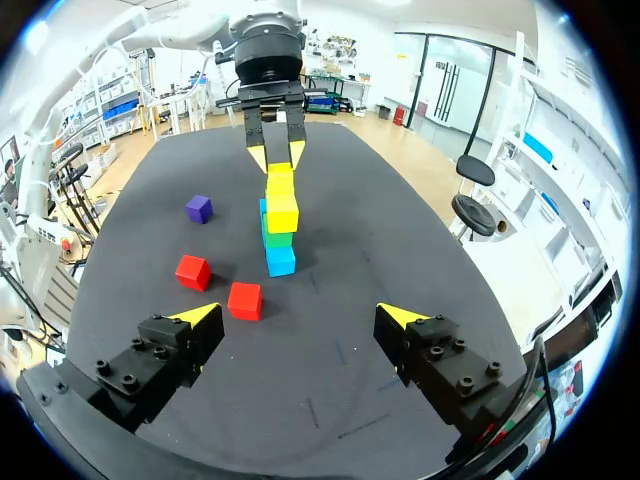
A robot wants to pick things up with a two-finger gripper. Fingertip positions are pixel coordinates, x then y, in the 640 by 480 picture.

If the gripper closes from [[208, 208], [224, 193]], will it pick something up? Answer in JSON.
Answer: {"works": false, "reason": "finger_hits_object"}

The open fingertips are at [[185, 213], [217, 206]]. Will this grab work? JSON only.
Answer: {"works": true}

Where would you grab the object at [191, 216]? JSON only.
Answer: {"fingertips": [[182, 210], [217, 221]]}

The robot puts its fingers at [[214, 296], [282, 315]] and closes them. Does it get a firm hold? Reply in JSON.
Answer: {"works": true}

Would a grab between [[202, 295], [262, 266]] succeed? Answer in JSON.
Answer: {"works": false, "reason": "misses"}

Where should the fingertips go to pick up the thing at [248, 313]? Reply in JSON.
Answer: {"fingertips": [[225, 302], [271, 308]]}

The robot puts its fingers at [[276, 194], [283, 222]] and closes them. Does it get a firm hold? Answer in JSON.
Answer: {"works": false, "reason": "too_narrow"}

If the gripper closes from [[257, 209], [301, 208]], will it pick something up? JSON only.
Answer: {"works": true}

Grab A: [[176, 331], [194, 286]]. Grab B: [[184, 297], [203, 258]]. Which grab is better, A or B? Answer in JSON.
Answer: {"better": "B", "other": "finger_hits_object"}

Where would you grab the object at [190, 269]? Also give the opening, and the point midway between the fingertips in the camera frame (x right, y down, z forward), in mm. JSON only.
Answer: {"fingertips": [[176, 266], [219, 288]], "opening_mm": 72, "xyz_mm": [-134, 54, 229]}

